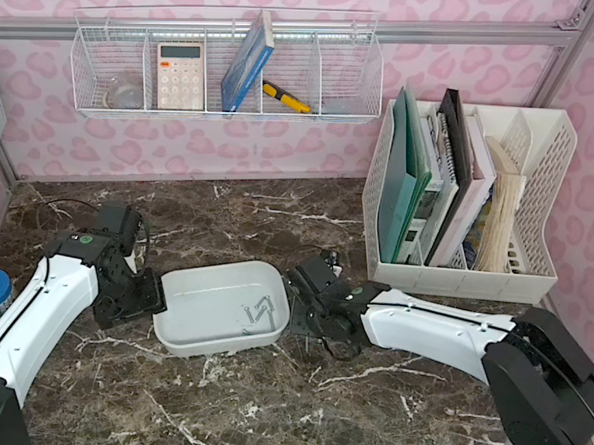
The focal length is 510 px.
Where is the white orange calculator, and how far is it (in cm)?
(180, 65), 96.7 cm
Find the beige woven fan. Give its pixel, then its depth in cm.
(501, 221), 92.7 cm
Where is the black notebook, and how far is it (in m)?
(451, 109), 0.908 m
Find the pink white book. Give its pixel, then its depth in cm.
(480, 186), 81.0 cm
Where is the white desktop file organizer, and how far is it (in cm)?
(460, 195), 83.1 cm
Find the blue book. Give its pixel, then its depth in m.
(245, 76), 0.911 m
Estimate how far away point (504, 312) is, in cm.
100.0
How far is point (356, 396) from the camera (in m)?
0.894
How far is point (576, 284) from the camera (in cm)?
102.3
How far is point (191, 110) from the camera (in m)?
0.976
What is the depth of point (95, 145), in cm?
120.9
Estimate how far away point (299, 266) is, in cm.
73.7
